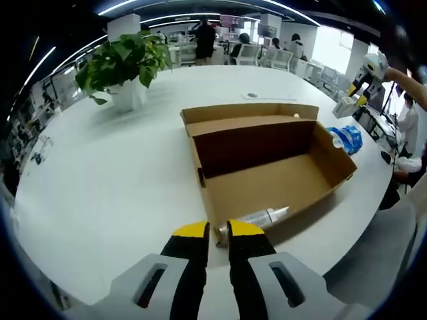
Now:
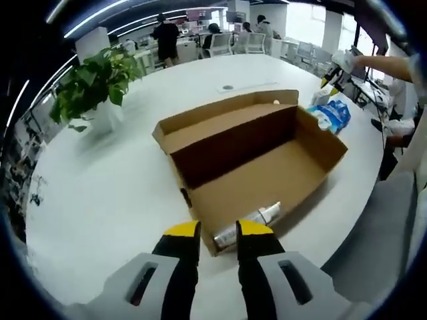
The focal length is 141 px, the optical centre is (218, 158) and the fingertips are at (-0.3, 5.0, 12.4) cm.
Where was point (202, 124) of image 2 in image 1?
[225, 120]
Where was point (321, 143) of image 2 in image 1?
[333, 160]
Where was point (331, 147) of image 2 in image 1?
[341, 164]
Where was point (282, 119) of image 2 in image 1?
[300, 131]
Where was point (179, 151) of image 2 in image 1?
[202, 135]
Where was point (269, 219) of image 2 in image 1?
[275, 221]
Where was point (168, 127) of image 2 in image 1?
[190, 118]
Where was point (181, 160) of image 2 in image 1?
[201, 146]
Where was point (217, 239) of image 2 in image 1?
[221, 231]
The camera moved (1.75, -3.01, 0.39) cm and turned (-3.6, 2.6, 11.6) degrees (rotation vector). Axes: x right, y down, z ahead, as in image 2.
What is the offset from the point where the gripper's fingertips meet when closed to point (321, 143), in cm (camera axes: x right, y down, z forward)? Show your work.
Same point in image 1: (333, 160)
Lens distortion: too large to triangulate
Depth: about 24.4 cm
Right of the camera: about 22.3 cm
Down from the camera: about -3.4 cm
From the fingertips = (right, down, depth) - fingertips = (22.3, -3.4, 24.4) - (-0.3, 5.0, 12.4) = (22.6, -8.4, 12.0) cm
Between the fingers? no
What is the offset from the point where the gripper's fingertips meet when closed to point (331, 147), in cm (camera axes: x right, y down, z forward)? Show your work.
Same point in image 1: (341, 164)
Lens distortion: too large to triangulate
Depth: about 22.3 cm
Right of the camera: about 23.4 cm
Down from the camera: about -2.5 cm
From the fingertips = (right, down, depth) - fingertips = (23.4, -2.5, 22.3) - (-0.3, 5.0, 12.4) = (23.7, -7.5, 9.9) cm
Between the fingers? no
